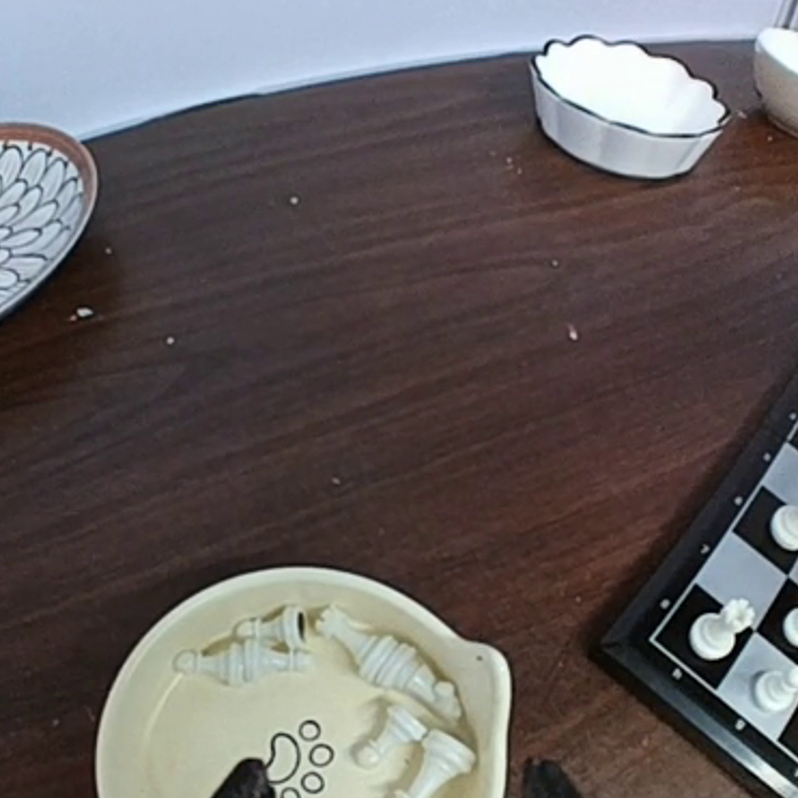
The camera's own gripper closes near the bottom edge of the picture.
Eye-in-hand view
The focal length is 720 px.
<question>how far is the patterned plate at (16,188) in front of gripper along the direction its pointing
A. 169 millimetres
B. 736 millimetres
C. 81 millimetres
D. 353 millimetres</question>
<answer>D. 353 millimetres</answer>
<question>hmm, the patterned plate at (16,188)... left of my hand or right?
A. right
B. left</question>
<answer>B. left</answer>
